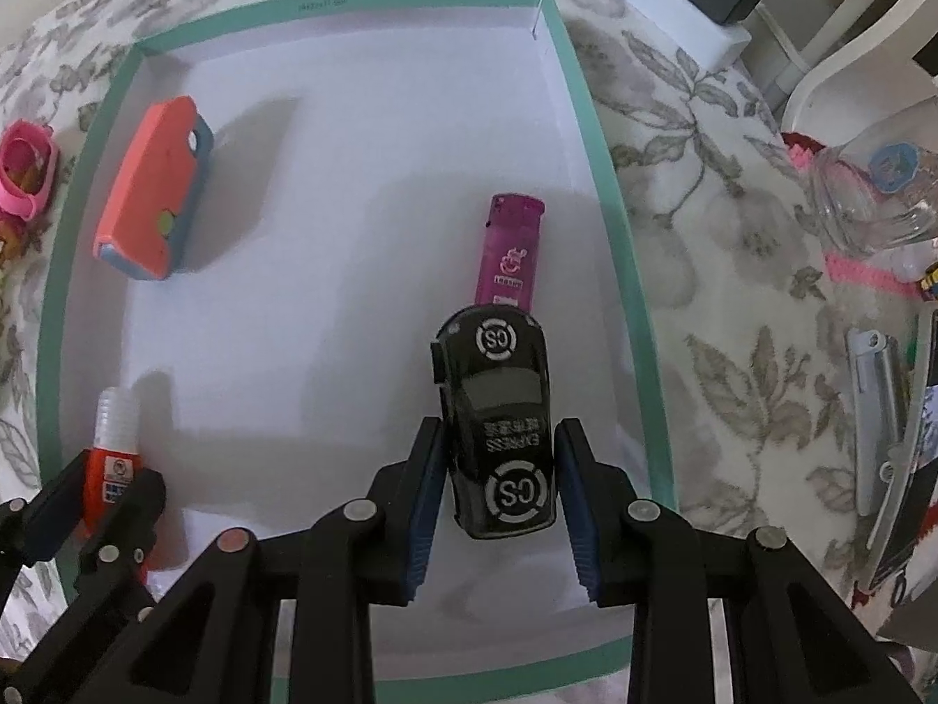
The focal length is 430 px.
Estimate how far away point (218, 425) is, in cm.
12.7
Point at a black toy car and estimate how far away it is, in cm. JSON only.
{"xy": [490, 349], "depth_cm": 11.7}
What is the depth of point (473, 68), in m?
0.183
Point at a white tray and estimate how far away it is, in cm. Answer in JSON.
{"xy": [370, 116], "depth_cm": 16.7}
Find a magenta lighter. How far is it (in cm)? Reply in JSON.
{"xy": [506, 280], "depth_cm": 14.5}
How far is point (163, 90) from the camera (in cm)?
15.5
